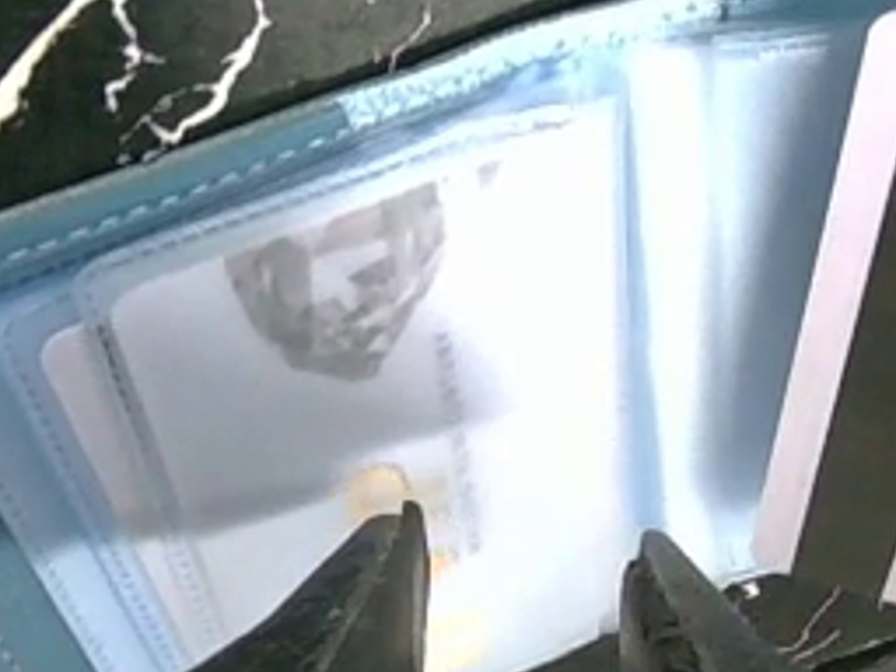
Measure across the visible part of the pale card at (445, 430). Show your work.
Real span ≈ 5.7 cm
Endpoints: (169, 520), (622, 373)
Span in the image = √((622 − 169)² + (520 − 373)²) = 476 px
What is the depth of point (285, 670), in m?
0.097
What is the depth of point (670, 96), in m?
0.150
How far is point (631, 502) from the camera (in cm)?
19.0
